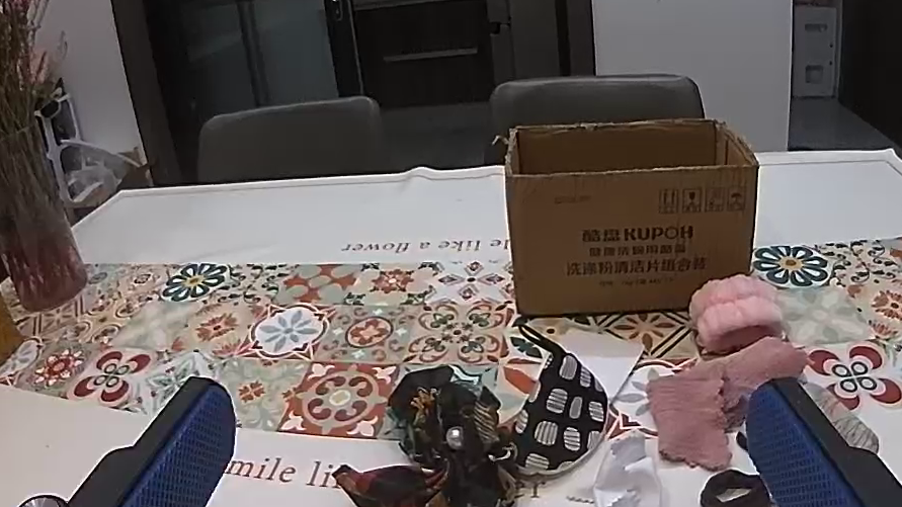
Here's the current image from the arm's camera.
[request] Would pulling the cardboard box located at x=624, y=218 to the right bring it closer to the centre of the photo?
[reply] no
[request] To set a sponge in the same half of the image as the dusty pink fuzzy cloth located at x=736, y=310, should the robot put it in the left or right half?
[reply] right
